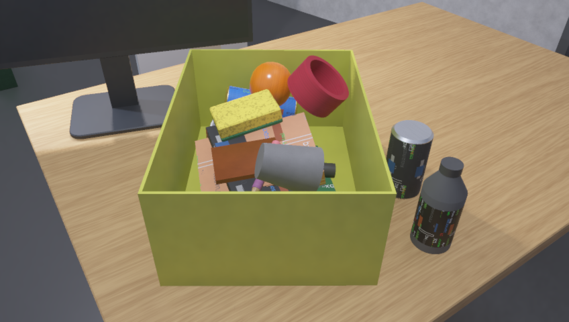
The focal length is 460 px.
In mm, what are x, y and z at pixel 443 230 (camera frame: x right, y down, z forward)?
(225, 99, 655)

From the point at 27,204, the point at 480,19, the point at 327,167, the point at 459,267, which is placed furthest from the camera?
the point at 480,19

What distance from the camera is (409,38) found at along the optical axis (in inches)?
52.23

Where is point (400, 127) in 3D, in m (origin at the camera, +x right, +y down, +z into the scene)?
(0.184, -0.053, 0.735)

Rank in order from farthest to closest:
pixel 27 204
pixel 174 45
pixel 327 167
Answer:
pixel 27 204 > pixel 174 45 > pixel 327 167

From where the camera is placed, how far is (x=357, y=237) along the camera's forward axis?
1.907 feet

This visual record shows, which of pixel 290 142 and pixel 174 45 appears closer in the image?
pixel 290 142

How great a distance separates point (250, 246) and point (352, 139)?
325 millimetres

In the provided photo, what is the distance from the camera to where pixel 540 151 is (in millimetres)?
894

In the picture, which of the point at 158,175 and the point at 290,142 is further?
the point at 290,142

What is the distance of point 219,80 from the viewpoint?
886mm

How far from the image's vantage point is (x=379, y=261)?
610 millimetres

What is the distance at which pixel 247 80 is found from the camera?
2.905 ft

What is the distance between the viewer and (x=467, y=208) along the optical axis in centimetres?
76.6

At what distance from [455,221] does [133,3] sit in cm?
68.2

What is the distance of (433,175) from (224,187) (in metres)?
0.30

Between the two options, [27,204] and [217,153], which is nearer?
[217,153]

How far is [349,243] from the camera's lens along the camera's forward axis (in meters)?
0.59

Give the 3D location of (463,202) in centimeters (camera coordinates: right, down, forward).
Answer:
(24.5, 5.6, 63.2)

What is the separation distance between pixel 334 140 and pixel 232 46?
5.934 ft

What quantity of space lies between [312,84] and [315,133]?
0.21 metres

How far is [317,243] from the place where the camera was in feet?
1.93

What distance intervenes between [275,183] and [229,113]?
0.633ft
